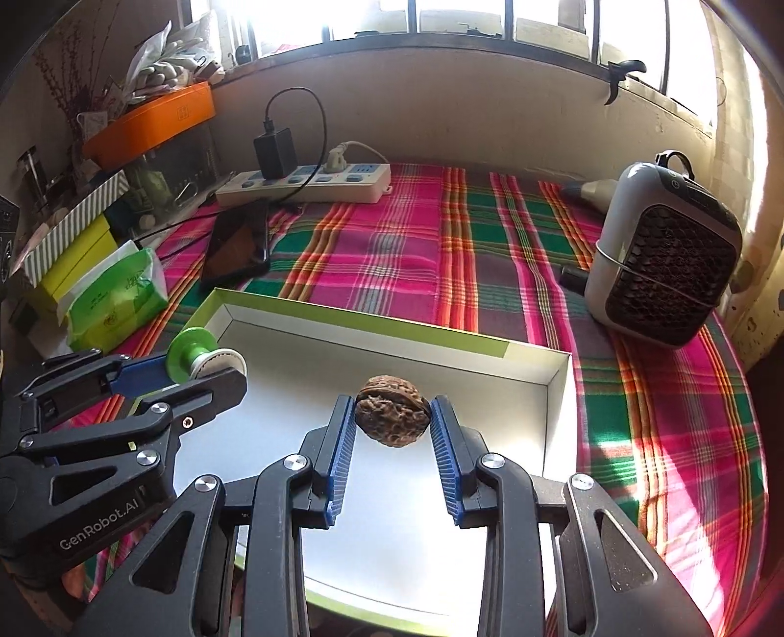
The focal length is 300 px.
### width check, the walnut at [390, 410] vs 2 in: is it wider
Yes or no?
No

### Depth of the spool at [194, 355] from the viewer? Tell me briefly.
4.9 in or so.

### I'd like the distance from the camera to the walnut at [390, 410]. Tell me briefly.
Roughly 4.2 in from the viewpoint.

